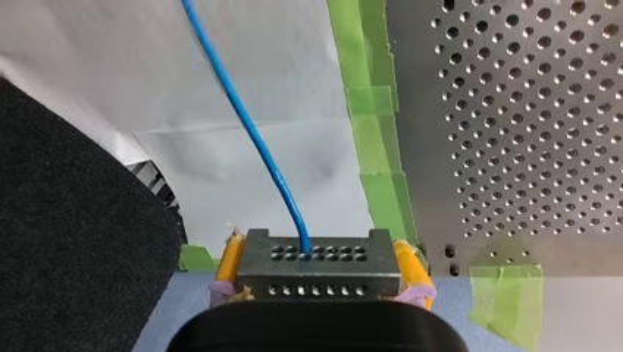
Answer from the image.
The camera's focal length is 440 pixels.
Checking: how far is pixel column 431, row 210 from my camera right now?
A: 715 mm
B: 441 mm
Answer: B
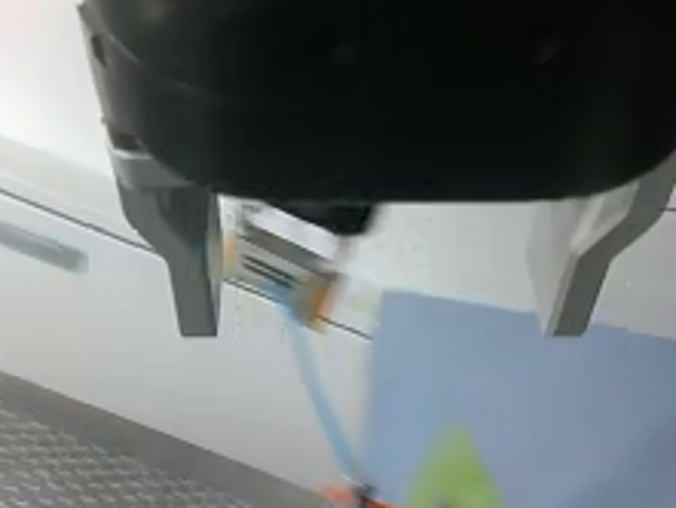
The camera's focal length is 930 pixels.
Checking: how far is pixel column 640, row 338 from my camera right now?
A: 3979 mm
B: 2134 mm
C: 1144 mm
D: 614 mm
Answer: C
